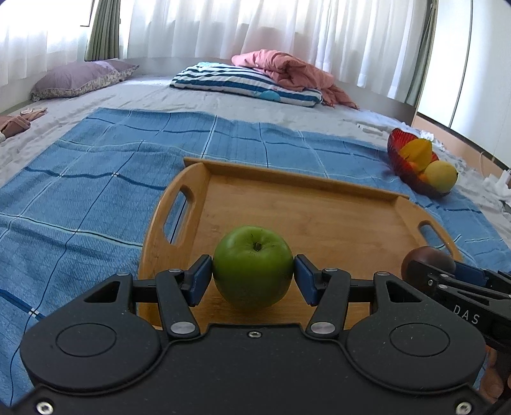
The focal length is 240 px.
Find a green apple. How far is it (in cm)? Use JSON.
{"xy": [253, 267], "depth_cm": 12.9}
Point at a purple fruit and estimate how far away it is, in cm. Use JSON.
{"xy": [426, 257], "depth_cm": 16.6}
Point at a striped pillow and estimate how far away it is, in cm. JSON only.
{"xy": [246, 83], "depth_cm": 93.8}
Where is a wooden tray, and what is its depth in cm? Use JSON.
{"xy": [303, 204], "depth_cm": 30.0}
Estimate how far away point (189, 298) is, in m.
0.09
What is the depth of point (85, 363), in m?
0.04
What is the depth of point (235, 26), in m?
1.20
